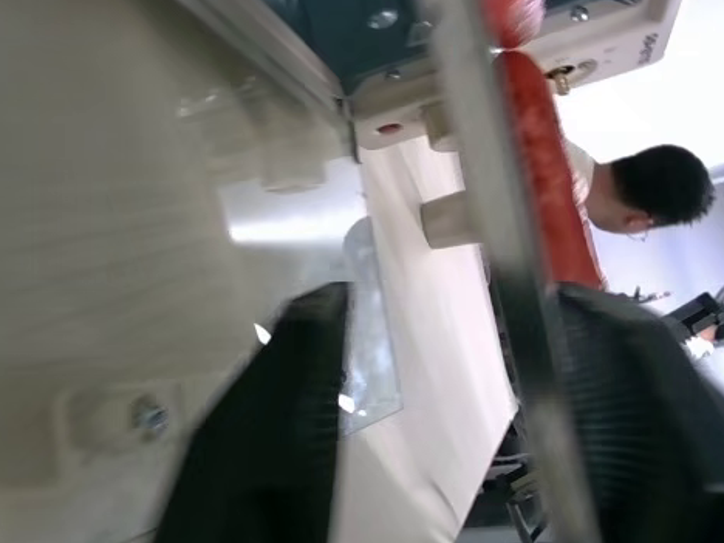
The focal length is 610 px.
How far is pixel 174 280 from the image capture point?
0.152 meters

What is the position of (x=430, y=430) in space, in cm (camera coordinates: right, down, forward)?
(3.6, 8.2, 31.3)

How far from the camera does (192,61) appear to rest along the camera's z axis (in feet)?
0.586

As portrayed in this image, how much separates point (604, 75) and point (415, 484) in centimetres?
21.7

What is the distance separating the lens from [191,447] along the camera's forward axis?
0.074 meters

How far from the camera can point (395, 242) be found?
32.1 centimetres

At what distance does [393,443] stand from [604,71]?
0.664 ft

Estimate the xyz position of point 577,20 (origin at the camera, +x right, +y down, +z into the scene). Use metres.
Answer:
(0.098, -0.114, 0.267)

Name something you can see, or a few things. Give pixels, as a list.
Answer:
- person [653,186]

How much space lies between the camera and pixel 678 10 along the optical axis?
0.253 m

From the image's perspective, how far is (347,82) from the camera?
28.2cm

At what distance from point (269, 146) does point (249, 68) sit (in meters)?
0.027

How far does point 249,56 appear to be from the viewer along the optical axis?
210mm

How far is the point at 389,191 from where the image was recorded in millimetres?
325

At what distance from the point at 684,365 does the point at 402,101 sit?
0.745ft
